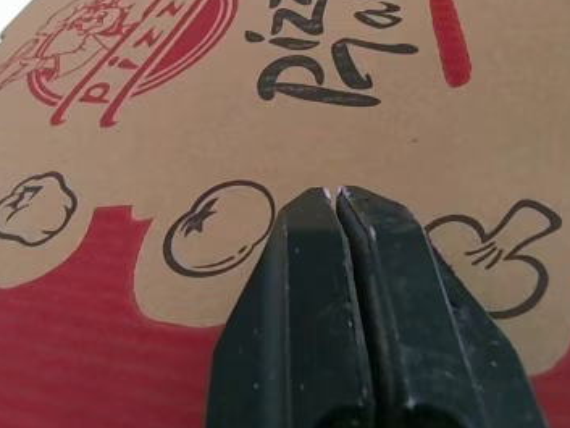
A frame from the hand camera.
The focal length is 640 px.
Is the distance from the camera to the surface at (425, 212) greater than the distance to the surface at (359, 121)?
No.
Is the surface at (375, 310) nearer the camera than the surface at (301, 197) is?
Yes.
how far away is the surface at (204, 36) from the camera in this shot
Approximately 178mm.
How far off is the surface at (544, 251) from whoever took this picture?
Approximately 105mm.
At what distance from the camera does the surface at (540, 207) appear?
Approximately 111mm.
